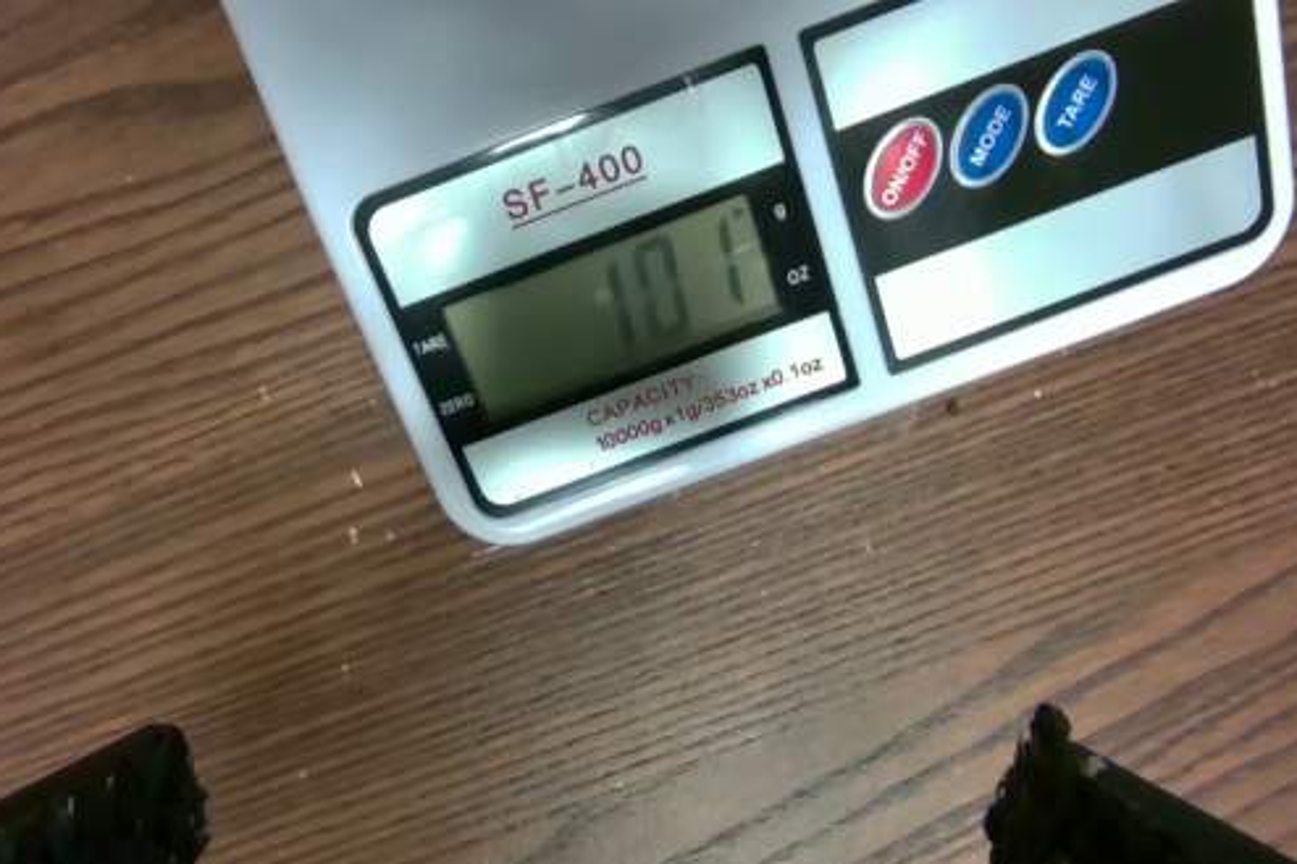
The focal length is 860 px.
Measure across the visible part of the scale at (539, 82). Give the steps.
Actual size ≈ 15.2 cm
Opposite edges: (337, 273), (1248, 273)
Apparent size = 1248 - 337 = 911 px
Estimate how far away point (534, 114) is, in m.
0.13
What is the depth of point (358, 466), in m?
0.16
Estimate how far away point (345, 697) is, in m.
0.17
